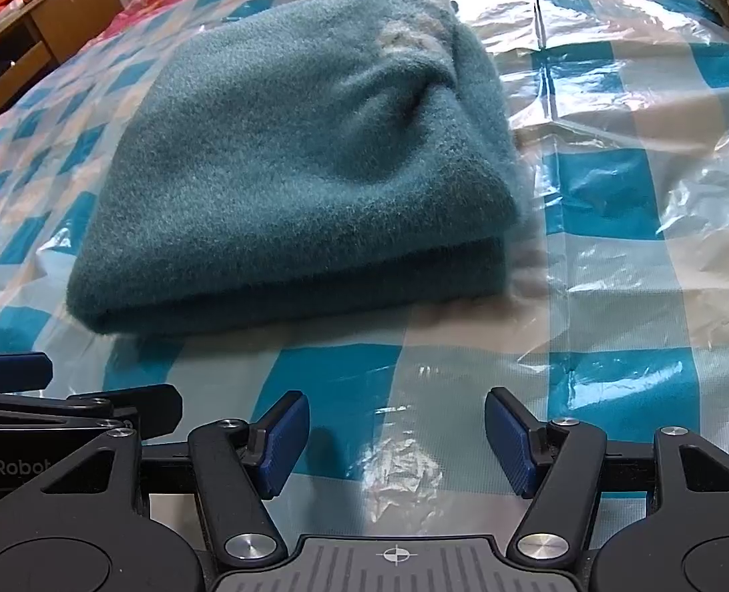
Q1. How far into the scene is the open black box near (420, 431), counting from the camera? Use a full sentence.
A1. I don't see any open black box in this image.

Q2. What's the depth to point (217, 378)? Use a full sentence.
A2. Along the camera's viewing axis, point (217, 378) is 20.5 centimeters out.

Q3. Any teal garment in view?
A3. yes

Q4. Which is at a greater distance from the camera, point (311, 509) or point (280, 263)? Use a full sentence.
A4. Comparing point (311, 509) with point (280, 263), the object at greater depth is point (280, 263).

